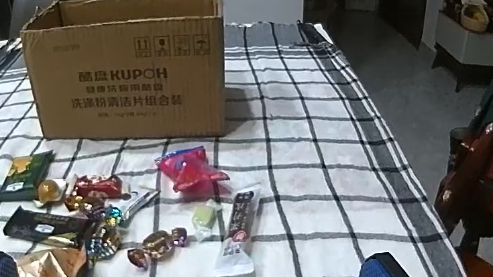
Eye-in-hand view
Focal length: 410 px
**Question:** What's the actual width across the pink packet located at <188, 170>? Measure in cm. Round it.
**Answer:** 6cm

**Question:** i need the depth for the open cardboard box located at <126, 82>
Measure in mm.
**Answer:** 468mm

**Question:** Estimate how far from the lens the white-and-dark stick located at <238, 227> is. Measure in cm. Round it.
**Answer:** 35cm

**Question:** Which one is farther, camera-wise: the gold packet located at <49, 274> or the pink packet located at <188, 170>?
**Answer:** the pink packet

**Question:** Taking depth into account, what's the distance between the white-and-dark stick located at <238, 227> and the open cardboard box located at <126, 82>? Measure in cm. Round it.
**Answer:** 21cm

